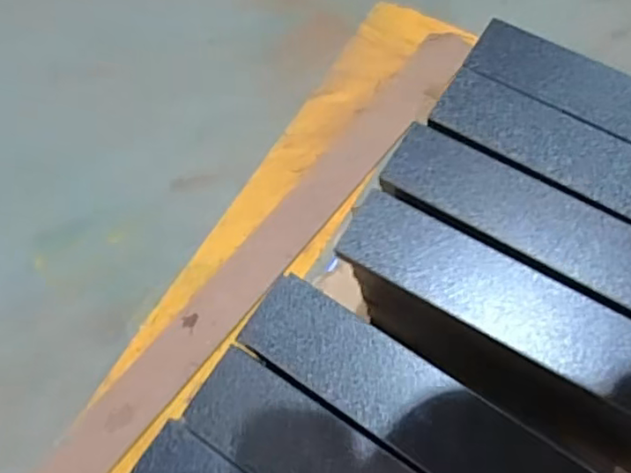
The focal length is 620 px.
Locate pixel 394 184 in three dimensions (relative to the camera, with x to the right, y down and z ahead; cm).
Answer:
(4.2, -2.8, 32.4)

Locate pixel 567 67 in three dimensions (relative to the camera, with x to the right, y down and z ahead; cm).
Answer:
(14.3, -9.6, 33.2)

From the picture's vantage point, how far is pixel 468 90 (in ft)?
1.102

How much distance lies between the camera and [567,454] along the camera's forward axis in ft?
0.876

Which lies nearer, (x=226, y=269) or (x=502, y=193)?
(x=502, y=193)

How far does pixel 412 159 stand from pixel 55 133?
1.869ft

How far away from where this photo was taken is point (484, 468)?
0.269 meters

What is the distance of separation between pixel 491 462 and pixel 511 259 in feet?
0.301

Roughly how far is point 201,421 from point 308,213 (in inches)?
16.73

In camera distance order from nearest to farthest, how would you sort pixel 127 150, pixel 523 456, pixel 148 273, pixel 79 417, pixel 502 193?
pixel 523 456 < pixel 502 193 < pixel 79 417 < pixel 148 273 < pixel 127 150

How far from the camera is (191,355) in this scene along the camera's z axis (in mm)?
648

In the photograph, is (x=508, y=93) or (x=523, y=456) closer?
(x=523, y=456)

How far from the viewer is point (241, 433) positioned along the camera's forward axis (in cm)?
28.9

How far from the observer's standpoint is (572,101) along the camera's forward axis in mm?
325

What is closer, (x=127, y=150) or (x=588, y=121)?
(x=588, y=121)

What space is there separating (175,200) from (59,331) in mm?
177

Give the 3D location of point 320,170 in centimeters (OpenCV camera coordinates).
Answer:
(0.7, -7.7, 71.0)

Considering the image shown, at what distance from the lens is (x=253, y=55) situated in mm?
799

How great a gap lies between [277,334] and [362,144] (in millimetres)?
442

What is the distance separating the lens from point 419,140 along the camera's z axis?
32.6 cm

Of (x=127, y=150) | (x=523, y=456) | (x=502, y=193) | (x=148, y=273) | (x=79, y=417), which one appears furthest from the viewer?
(x=127, y=150)

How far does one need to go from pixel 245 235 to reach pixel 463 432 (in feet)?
1.467

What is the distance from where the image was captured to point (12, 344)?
665 mm
